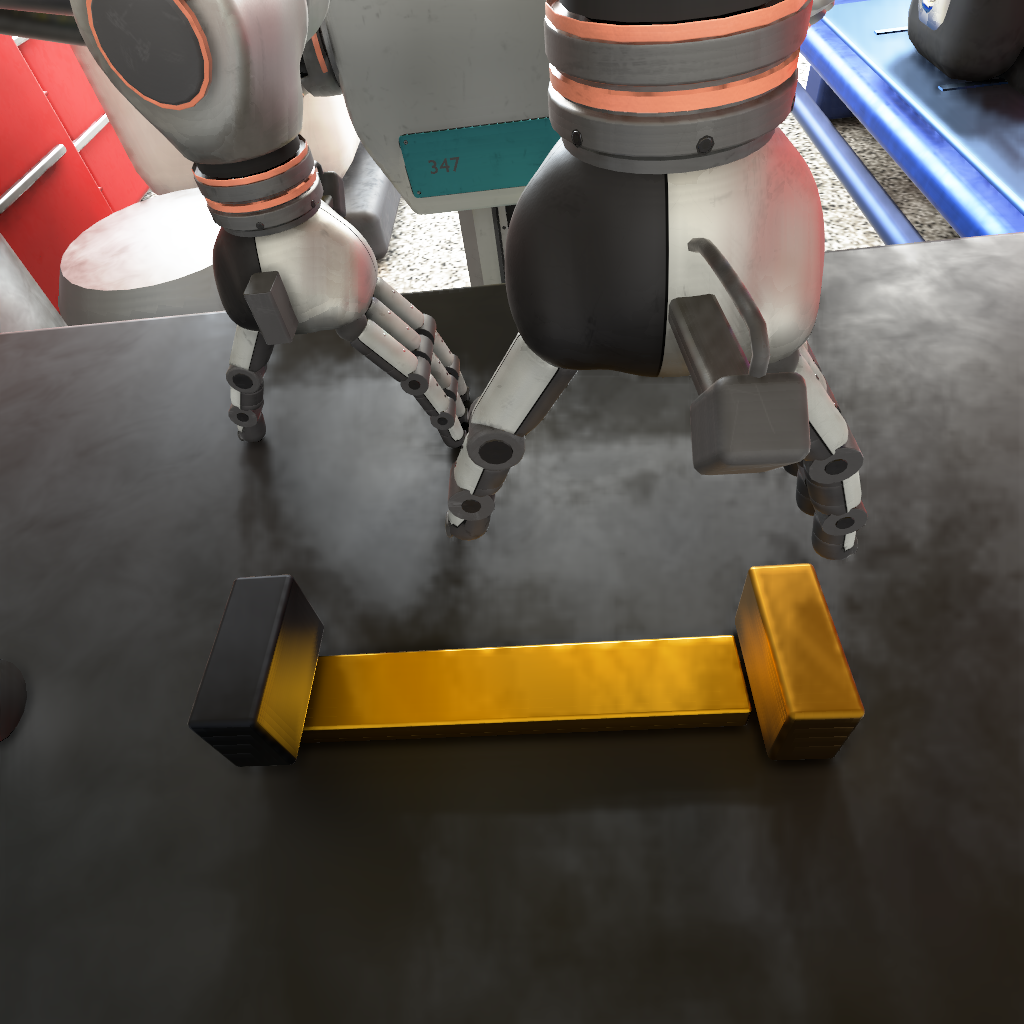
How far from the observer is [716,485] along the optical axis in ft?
1.347

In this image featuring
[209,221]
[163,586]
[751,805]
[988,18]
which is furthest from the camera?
[988,18]

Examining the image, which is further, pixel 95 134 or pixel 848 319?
pixel 95 134

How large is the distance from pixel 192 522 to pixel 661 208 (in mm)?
384

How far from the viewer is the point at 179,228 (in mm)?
1139

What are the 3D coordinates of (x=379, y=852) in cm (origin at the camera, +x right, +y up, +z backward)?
(-5.9, -15.2, -29.6)

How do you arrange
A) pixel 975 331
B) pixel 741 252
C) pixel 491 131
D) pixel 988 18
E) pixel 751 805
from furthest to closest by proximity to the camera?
1. pixel 988 18
2. pixel 491 131
3. pixel 975 331
4. pixel 751 805
5. pixel 741 252

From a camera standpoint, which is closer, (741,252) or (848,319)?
(741,252)

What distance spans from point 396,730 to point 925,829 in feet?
0.768

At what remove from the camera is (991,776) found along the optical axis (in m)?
0.288

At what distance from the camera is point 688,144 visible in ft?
0.482

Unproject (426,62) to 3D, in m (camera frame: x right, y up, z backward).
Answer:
(-0.084, 0.440, -0.648)

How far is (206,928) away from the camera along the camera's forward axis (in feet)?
0.931

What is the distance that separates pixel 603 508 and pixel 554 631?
0.091 m

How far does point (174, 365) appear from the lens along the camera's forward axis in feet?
1.841

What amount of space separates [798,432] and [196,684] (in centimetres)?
34.4

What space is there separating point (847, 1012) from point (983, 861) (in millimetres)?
84

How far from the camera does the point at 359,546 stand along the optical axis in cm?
41.1

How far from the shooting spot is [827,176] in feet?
7.833

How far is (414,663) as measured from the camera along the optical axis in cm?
33.4

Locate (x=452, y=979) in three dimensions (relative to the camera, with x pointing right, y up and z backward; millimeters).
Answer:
(-24, -185, -263)

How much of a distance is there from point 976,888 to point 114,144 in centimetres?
351.5

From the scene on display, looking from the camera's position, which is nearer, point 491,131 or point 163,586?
point 163,586
